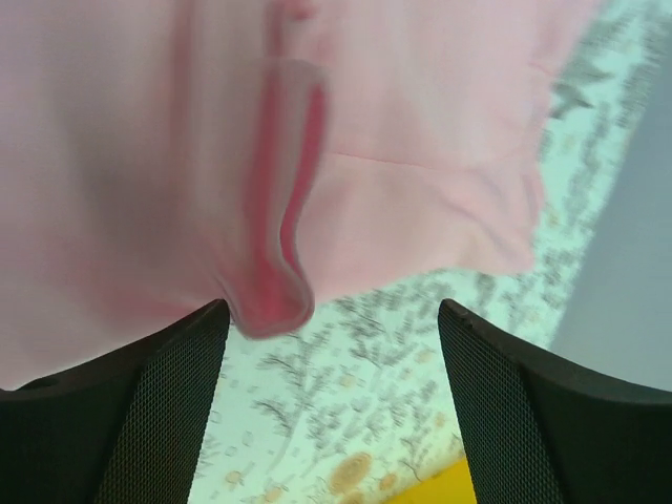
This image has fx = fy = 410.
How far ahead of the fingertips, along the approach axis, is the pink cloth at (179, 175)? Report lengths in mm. 48
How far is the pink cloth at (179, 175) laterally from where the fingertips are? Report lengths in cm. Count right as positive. -6.1
